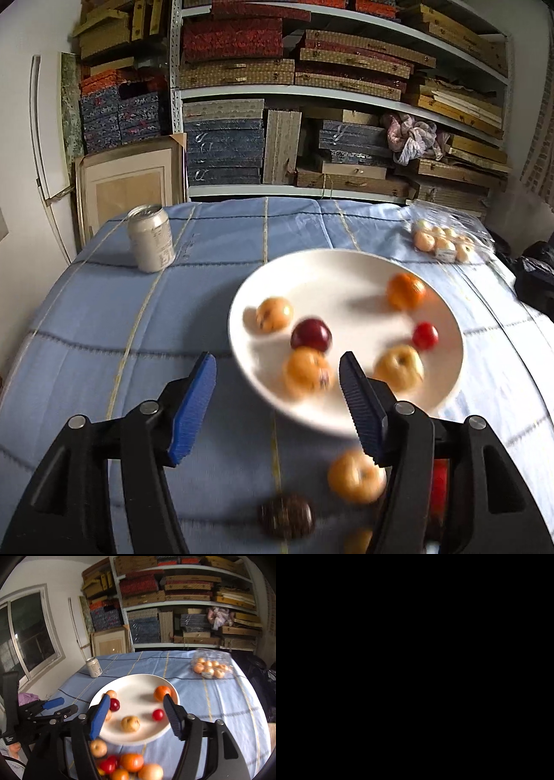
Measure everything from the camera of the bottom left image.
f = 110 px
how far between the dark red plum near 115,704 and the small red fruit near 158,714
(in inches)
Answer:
5 inches
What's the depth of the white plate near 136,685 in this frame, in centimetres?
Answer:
37 centimetres
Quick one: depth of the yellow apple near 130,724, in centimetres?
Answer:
21 centimetres
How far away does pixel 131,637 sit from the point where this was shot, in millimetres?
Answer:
1388 millimetres
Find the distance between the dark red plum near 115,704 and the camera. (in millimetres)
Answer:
278 millimetres
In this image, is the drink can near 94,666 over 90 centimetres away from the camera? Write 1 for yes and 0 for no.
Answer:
0
